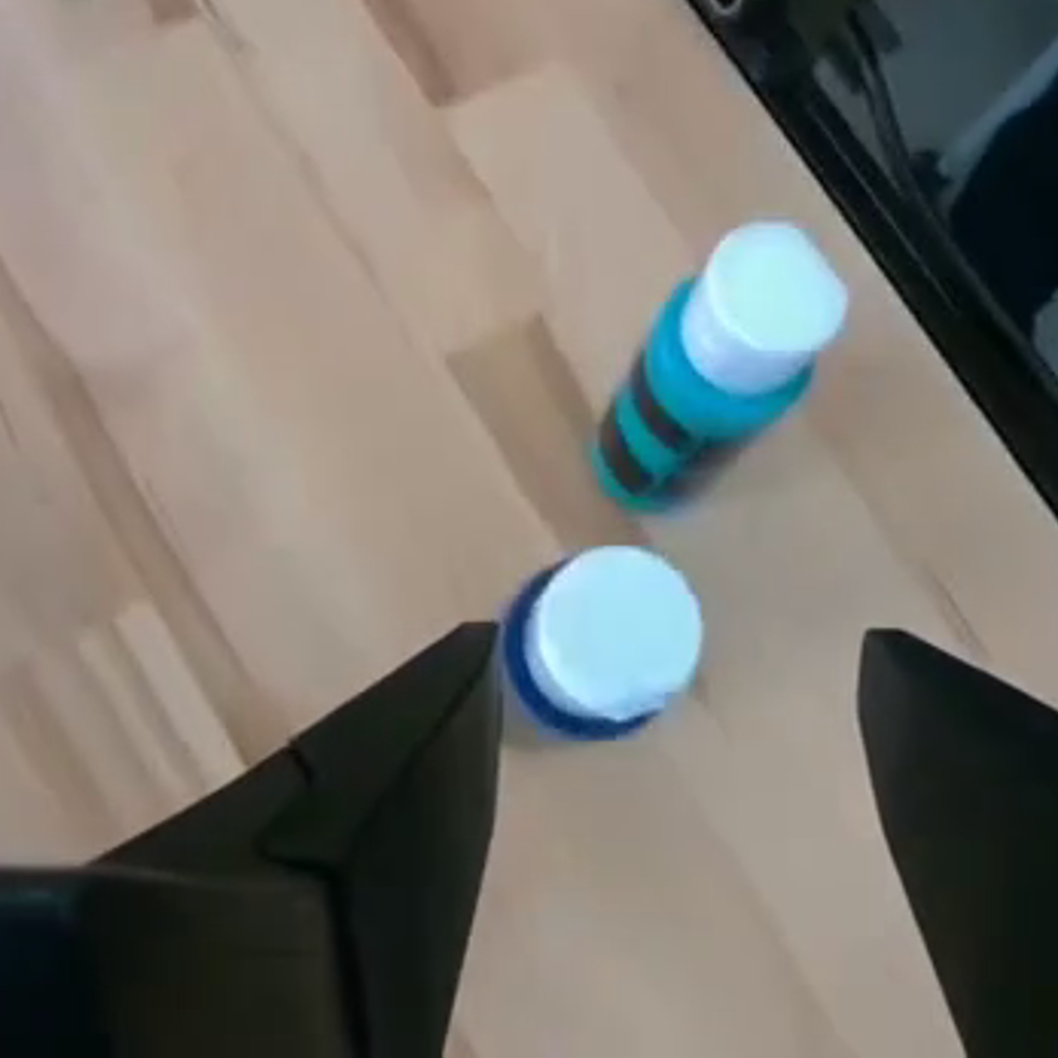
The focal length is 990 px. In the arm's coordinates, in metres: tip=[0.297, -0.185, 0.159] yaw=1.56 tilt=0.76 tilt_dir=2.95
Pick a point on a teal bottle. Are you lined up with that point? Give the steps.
Teal bottle: at (724, 370)
Where the gripper would land, going straight down: (541, 820)
Gap right in the picture ≈ 0.023 m
Gap up in the picture ≈ 0.074 m
Picture right, in the arm's axes = (cos(yaw), sin(yaw)) = (cos(1.56), sin(1.56)) = (0.011, 1.000)
Picture up, in the arm's axes = (-sin(yaw), cos(yaw)) = (-1.000, 0.011)
Move = gap right × picture right + gap up × picture up = 0.023 × (0.011, 1.000) + 0.074 × (-1.000, 0.011) = (-0.074, 0.024) m
Goal = tip + move = (0.297, -0.185) + (-0.074, 0.024) = (0.223, -0.161) m
Distance to move = √((-0.074)² + 0.024²) = 0.078 m
Lined up (within 0.02 m)? 0.078 ≥ 0.02, so no
